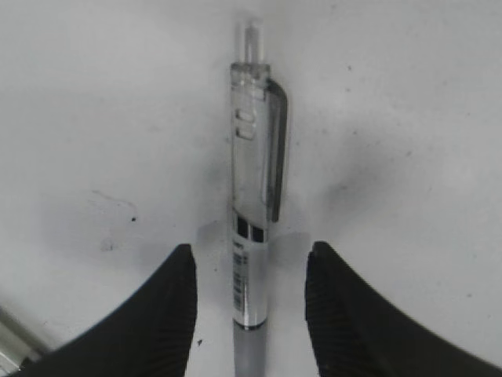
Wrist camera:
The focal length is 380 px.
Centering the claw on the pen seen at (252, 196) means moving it 0.1 centimetres right and 2.1 centimetres up.
